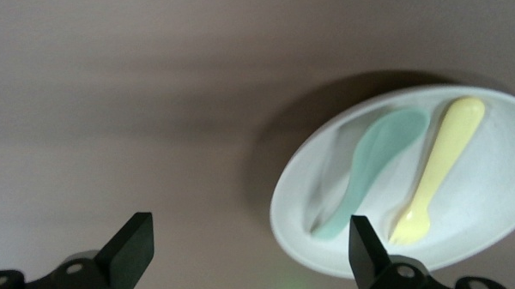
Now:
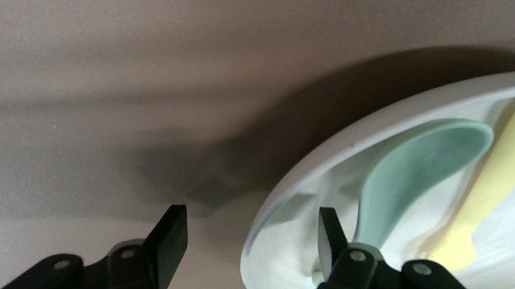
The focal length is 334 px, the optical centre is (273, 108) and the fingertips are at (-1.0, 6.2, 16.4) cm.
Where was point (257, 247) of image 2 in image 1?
[280, 200]
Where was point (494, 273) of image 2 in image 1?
[447, 245]
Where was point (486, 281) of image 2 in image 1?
[441, 251]
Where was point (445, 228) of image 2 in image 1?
[410, 201]
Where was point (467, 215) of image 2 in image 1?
[423, 190]
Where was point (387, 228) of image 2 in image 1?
[363, 194]
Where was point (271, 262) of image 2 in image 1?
[288, 213]
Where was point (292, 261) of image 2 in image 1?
[298, 215]
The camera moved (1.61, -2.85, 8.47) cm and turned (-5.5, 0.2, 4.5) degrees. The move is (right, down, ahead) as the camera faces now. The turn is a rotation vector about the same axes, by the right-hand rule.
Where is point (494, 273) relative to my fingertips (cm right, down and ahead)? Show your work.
Match in image 1: (447, 245)
Lens distortion: small
Corrected for the turn = (447, 245) rotated by (5.5, -0.2, -4.5) degrees = (449, 195)
Parallax in y = 195 - 273 = -78 px
Pixels from centre = 195 - 108 = 87 px
Depth = (focal length · move down - pixels from centre · move ahead) / parallax = (334 · (-2.85) - 87 · 8.47) / (-78) = (-951.9 - 736.89) / (-78) = -1688.79 / (-78) = 21.7 cm
Right of the camera ≈ 14.6 cm
Down from the camera ≈ 10.9 cm
From the fingertips = (right, down, depth) - fingertips = (14.6, 10.9, 21.7) - (-1.0, 6.2, 16.4) = (15.6, 4.7, 5.3) cm
Between the fingers? no
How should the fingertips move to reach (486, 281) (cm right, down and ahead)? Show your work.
Match in image 1: (441, 251)
Lens distortion: small
Corrected for the turn = (441, 251) rotated by (5.5, -0.2, -4.5) degrees = (443, 201)
Parallax in y = 201 - 281 = -80 px
Pixels from centre = 201 - 108 = 93 px
Depth = (focal length · move down - pixels from centre · move ahead) / parallax = (334 · (-2.85) - 93 · 8.47) / (-80) = (-951.9 - 787.71) / (-80) = -1739.61 / (-80) = 21.7 cm
Right of the camera ≈ 14.0 cm
Down from the camera ≈ 11.4 cm
From the fingertips = (right, down, depth) - fingertips = (14.0, 11.4, 21.7) - (-1.0, 6.2, 16.4) = (15.0, 5.2, 5.3) cm
Between the fingers? no
